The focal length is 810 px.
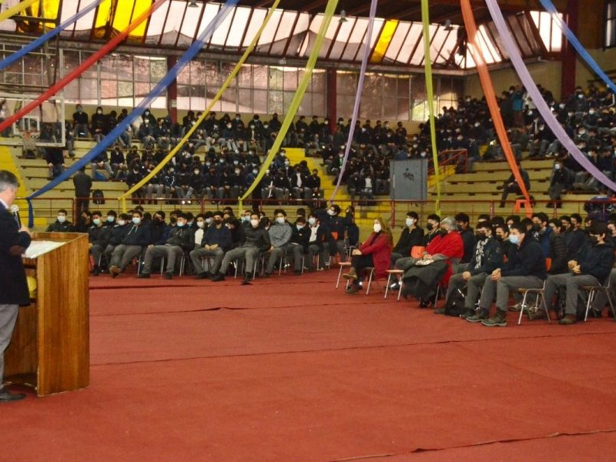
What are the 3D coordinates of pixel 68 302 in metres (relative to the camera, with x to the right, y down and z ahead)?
(-1.72, 0.52, 5.79)

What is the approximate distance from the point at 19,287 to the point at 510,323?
5.92m

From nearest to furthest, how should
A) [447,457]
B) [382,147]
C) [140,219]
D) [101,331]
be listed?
1. [447,457]
2. [101,331]
3. [140,219]
4. [382,147]

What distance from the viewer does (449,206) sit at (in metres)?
22.0

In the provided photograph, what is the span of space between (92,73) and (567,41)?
16.6 meters

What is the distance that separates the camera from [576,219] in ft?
39.3

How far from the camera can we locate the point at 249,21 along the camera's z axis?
28.6 metres

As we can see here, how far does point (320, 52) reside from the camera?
29.9 m

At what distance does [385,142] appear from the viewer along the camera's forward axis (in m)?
27.9

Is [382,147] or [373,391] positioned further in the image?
[382,147]

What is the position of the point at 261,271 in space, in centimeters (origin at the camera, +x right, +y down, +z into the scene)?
(-87, 75, 1500)

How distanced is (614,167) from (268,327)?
40.2 ft

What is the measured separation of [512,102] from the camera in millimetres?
25319

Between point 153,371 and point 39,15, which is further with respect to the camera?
point 39,15

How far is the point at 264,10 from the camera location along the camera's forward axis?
28.3m

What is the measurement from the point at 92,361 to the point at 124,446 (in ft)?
8.34

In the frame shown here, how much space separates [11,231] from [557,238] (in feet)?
22.2

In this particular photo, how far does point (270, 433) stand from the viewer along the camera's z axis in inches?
190

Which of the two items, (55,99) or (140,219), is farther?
(55,99)

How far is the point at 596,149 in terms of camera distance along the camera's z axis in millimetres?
19514

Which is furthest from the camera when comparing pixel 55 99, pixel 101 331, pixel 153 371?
pixel 55 99

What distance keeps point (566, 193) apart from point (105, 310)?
12.8 m

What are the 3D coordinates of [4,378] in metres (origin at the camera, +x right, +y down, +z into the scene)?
(-2.27, 1.10, 6.01)
